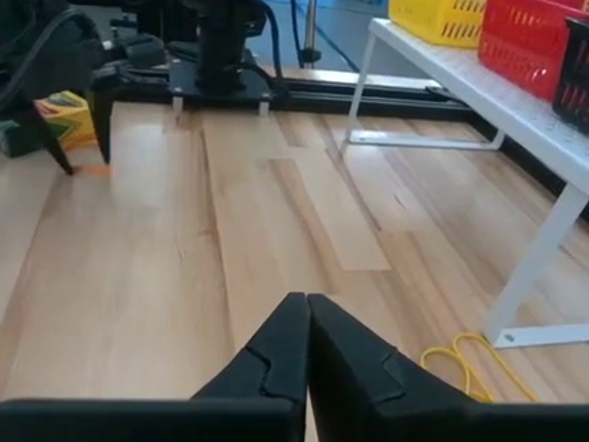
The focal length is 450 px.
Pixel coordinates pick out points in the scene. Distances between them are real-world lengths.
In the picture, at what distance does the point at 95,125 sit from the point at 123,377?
9.28 inches

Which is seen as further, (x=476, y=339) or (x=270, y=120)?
(x=270, y=120)

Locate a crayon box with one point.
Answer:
(61,121)

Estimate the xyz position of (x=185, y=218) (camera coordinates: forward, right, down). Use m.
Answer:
(0.370, -0.092, -0.002)

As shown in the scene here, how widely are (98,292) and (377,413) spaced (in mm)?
272

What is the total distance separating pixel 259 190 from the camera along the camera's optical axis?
0.424 meters

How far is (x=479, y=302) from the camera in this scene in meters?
0.348

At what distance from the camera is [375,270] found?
0.357 metres

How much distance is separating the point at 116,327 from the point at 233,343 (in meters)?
0.073

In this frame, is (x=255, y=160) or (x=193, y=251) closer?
(x=193, y=251)

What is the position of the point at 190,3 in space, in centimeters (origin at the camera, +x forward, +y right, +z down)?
(50.5, -11.9, -24.7)

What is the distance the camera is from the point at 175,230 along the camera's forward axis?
35.4 cm

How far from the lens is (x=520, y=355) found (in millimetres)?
308

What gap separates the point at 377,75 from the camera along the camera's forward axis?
72.4 cm

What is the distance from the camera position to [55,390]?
22.8cm

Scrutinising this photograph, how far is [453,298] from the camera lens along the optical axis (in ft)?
1.134

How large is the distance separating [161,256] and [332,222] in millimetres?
154

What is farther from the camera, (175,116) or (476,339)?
(175,116)
